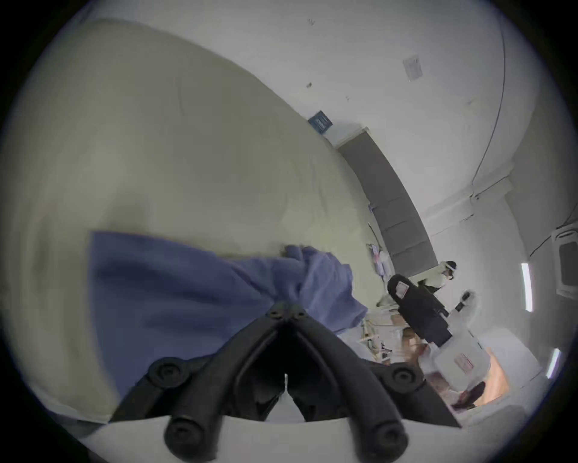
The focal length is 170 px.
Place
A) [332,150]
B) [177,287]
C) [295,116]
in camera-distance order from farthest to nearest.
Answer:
[332,150]
[295,116]
[177,287]

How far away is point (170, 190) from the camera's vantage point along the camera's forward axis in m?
0.162

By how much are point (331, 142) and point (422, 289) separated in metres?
1.429

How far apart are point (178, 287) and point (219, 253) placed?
0.069 metres

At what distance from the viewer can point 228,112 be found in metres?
0.308

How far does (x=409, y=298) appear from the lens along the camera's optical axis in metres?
0.186

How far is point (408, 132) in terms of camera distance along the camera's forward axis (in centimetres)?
124.4

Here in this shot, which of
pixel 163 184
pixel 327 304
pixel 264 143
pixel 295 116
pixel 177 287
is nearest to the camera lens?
pixel 177 287

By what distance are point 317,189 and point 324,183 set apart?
3.64 inches

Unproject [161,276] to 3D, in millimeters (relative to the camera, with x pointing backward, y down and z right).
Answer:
(-115, 37, -108)

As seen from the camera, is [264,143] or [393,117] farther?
[393,117]

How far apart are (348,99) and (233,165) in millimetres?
1201

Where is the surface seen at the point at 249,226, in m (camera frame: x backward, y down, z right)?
(-0.240, -0.009, -0.057)

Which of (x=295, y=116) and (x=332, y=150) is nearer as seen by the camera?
(x=295, y=116)

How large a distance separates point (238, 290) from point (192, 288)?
0.047 metres

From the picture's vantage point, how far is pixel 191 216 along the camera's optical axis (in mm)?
174

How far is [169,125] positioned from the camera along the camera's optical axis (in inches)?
7.01

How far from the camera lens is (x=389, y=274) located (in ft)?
2.597

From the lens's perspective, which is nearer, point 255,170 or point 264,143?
point 255,170

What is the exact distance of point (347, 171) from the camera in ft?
3.431

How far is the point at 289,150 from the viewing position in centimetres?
46.9

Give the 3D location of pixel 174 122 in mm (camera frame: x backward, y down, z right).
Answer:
(-187, -169, -178)

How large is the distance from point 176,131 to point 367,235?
812 mm
